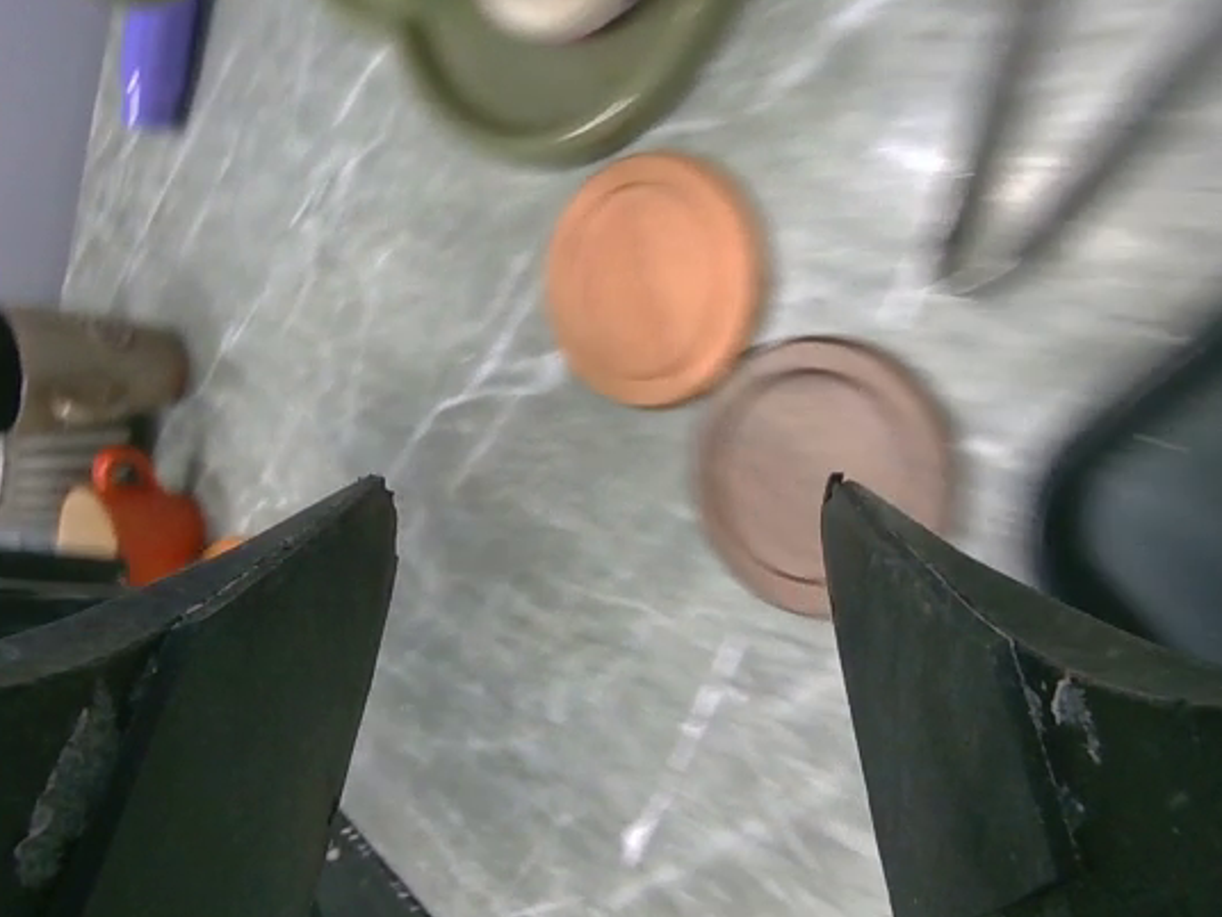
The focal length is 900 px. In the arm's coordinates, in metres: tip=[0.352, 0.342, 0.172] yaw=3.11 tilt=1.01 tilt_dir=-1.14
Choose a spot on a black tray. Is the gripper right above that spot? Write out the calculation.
Black tray: at (1198, 507)
Going straight down, the gripper lands at: (916, 444)
Offset right in the image ~ 0.073 m
Offset up in the image ~ -0.013 m
Image right, in the arm's axes = (cos(yaw), sin(yaw)) = (cos(3.11), sin(3.11)) = (-1.000, 0.032)
Image up, in the arm's axes = (-sin(yaw), cos(yaw)) = (-0.032, -1.000)
Move = offset right * image right + offset up * image up = 0.073 * (-1.000, 0.032) + (-0.013) * (-0.032, -1.000) = (-0.073, 0.015) m
New position = tip + move = (0.352, 0.342) + (-0.073, 0.015) = (0.279, 0.357) m
Length of the move = sqrt((-0.073)**2 + 0.015**2) = 0.075 m
Lined up (within 0.02 m)? 0.075 >= 0.02, so no
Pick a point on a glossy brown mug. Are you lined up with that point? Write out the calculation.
Glossy brown mug: at (46, 370)
Going straight down, the gripper lands at: (916, 444)
Offset right in the image ~ -0.389 m
Offset up in the image ~ 0.023 m
Image right, in the arm's axes = (cos(yaw), sin(yaw)) = (cos(3.11), sin(3.11)) = (-1.000, 0.032)
Image up, in the arm's axes = (-sin(yaw), cos(yaw)) = (-0.032, -1.000)
Move = offset right * image right + offset up * image up = -0.389 * (-1.000, 0.032) + 0.023 * (-0.032, -1.000) = (0.388, -0.035) m
New position = tip + move = (0.352, 0.342) + (0.388, -0.035) = (0.740, 0.307) m
Length of the move = sqrt(0.388**2 + (-0.035)**2) = 0.390 m
Lined up (within 0.02 m)? 0.390 >= 0.02, so no
